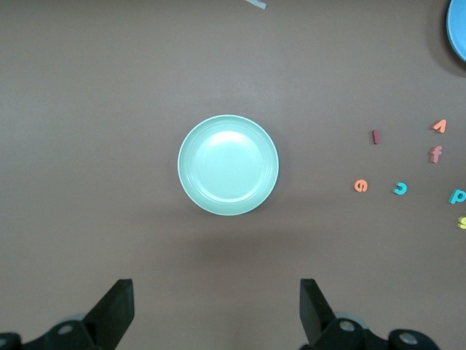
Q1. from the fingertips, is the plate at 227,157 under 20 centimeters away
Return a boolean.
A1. false

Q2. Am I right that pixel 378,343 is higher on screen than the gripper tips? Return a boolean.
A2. false

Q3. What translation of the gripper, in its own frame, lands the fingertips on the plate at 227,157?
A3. left by 0.6 centimeters / up by 6.9 centimeters / forward by 41.7 centimeters

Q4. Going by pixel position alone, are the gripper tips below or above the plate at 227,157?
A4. below

